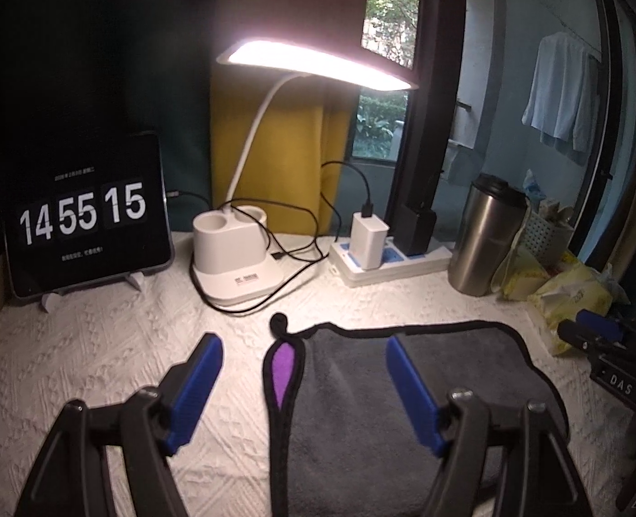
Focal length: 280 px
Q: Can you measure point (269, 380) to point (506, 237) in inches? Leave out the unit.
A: 12.8
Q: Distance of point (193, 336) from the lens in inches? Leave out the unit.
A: 9.8
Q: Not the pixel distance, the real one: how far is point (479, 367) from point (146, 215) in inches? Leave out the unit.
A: 16.6
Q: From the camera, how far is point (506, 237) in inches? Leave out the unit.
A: 11.9
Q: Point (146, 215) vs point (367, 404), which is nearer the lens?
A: point (367, 404)
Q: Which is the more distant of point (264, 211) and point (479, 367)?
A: point (264, 211)
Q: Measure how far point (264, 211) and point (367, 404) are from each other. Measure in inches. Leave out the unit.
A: 9.8
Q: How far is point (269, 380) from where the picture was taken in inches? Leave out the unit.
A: 8.7
